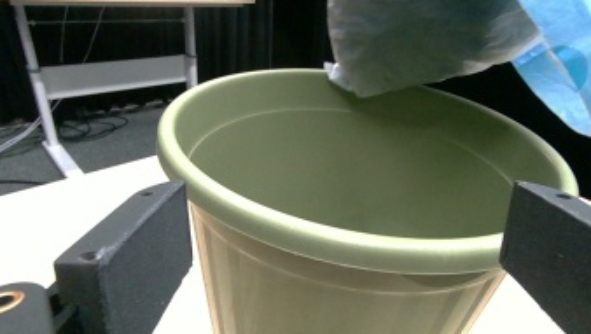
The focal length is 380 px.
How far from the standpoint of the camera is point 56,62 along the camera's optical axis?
2.009 m

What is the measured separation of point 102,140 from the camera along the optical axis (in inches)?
82.51

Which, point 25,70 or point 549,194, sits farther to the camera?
point 25,70

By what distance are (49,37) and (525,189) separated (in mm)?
2339

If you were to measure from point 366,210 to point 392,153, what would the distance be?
0.167ft

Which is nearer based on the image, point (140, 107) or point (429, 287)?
point (429, 287)

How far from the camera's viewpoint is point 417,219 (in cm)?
28.0

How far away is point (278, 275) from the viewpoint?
142mm

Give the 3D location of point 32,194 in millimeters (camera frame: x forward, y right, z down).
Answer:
(473, -319, 34)

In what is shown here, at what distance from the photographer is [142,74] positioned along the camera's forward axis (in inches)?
85.61

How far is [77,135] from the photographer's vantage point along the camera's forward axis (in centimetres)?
212.6

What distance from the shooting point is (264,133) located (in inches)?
11.09

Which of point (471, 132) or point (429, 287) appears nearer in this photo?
point (429, 287)

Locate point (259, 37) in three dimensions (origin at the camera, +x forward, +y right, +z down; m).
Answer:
(2.648, -0.244, -0.893)

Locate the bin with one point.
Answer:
(362, 226)

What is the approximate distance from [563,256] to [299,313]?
99 mm

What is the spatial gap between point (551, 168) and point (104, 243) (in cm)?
20.8

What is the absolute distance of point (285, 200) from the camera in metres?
0.299
